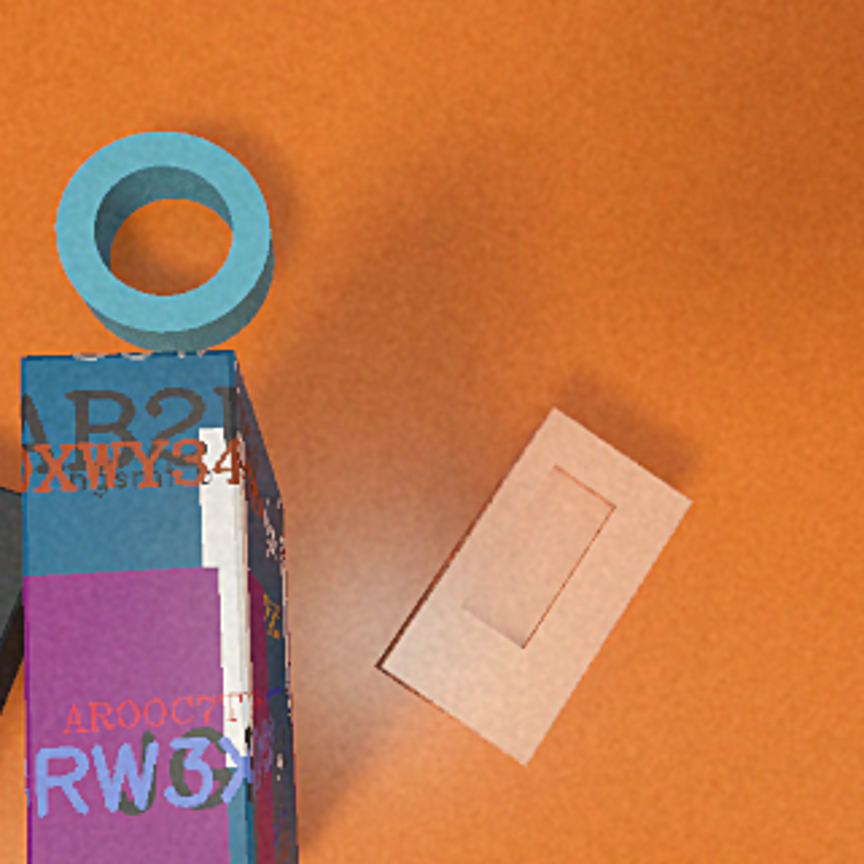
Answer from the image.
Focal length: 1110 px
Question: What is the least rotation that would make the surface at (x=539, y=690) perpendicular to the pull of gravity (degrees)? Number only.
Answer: 0

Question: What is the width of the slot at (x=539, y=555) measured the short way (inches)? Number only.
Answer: 0.7

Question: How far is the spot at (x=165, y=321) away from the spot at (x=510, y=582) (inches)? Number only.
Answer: 3.9

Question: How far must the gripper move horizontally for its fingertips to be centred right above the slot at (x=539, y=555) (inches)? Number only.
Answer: 2.2

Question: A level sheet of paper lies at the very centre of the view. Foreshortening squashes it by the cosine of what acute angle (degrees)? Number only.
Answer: 13

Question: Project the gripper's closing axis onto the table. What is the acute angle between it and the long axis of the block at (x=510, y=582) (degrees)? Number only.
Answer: 56

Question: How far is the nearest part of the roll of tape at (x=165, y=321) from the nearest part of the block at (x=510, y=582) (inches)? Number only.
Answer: 2.9

